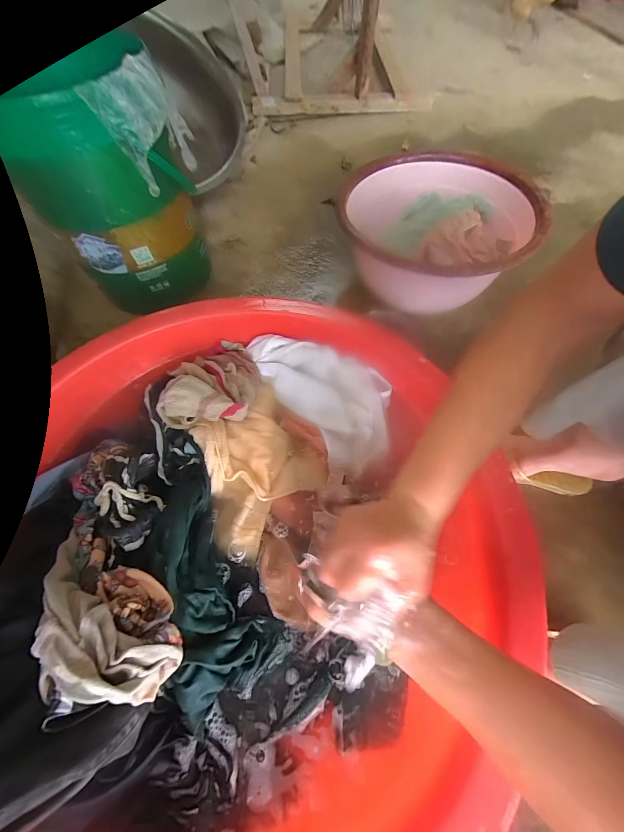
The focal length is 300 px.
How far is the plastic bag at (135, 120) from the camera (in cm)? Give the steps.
Endpoints: (123, 56), (196, 167)
True size: about 19.5 cm
Apparent size = sqrt((196 - 123)^2 + (167 - 56)^2) = 133 px
Distance = focal length * true size / apparent size = 300 * 19.5 / 133 = 44.0 cm
